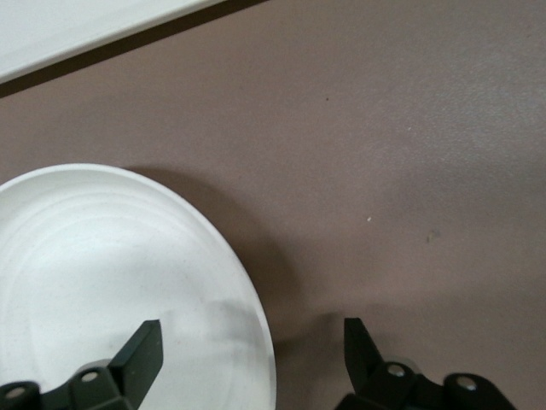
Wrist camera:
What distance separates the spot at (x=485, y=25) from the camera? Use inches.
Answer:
5.9 in
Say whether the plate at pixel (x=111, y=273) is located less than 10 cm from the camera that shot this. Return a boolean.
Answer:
false
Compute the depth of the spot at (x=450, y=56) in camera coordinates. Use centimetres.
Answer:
15.3 cm
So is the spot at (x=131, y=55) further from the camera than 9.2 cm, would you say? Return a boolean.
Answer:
true
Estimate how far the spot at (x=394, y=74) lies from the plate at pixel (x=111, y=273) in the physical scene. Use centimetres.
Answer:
18.1 cm
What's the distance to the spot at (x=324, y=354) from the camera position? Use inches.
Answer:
6.6 in
